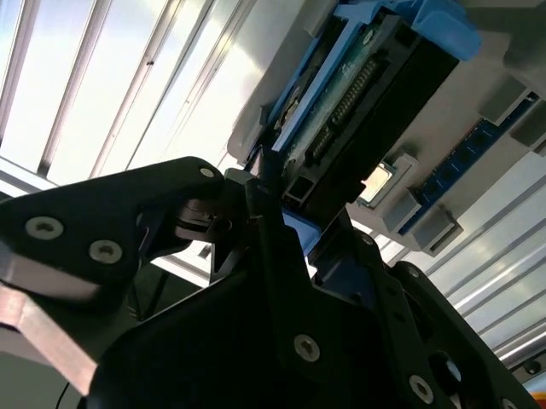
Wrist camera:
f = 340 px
- the spot at pixel (489, 283) further from lens than the spot at pixel (426, 227)
Write 1 for yes and 0 for no.
- 1
- Which is nearer to the camera, would you say: the spot at pixel (152, 25) or the spot at pixel (422, 75)? Reply in plain English.
- Comparing how far the spot at pixel (152, 25) and the spot at pixel (422, 75) are from the camera, the nearer is the spot at pixel (422, 75).
- how far away is the spot at pixel (219, 310) from the camera in this shot
I need it in centimetres. Reply in plain English.
- The spot at pixel (219, 310) lies at roughly 7.5 cm from the camera.
- the camera and the spot at pixel (287, 369) more than 5 cm apart? Write 1 for yes and 0 for no.
- 1
- how far away is the spot at pixel (391, 156) from the camera in this shot
I need it in centimetres. Reply in plain English.
- The spot at pixel (391, 156) sits 26.8 cm from the camera.
- Measure the spot at pixel (152, 25) to the spot at pixel (422, 75), straight line. I need it in centimetres. Reply in plain English.
- From the spot at pixel (152, 25) to the spot at pixel (422, 75) it is 20.1 cm.
- dist the spot at pixel (219, 310) to the spot at pixel (426, 227)? I need it in centimetres. Reply in plain English.
- The segment joining the spot at pixel (219, 310) and the spot at pixel (426, 227) has a length of 26.4 cm.
